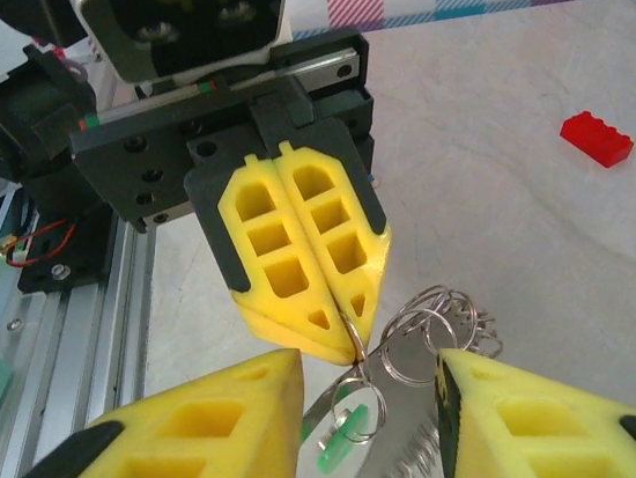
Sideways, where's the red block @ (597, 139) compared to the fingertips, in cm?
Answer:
Right 23.3 centimeters.
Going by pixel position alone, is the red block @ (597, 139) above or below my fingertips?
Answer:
Above.
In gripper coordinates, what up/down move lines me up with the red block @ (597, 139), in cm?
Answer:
Down 7.2 centimeters.
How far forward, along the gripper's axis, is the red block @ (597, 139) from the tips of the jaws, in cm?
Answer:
About 36.9 centimeters.
